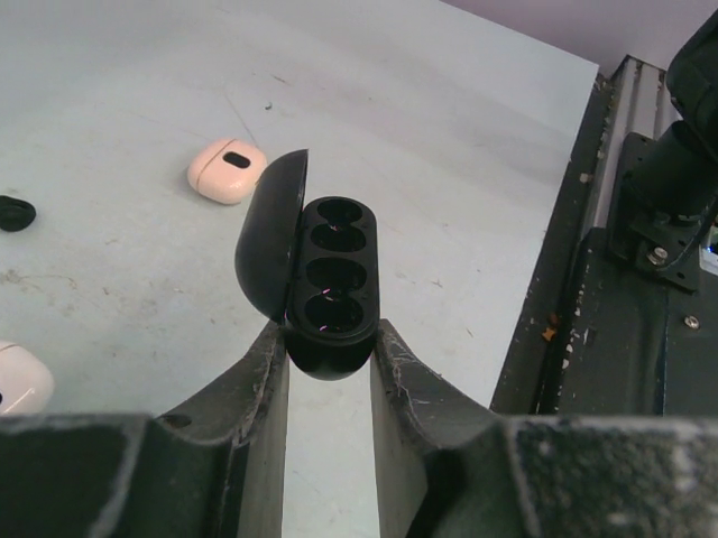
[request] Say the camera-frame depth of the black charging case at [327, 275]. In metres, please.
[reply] 0.133 metres
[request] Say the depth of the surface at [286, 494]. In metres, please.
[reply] 0.220 metres
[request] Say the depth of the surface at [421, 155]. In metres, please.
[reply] 0.411 metres
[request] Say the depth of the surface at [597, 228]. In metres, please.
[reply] 0.388 metres
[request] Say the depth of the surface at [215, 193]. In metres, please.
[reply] 0.316 metres
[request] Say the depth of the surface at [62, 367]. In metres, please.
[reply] 0.235 metres
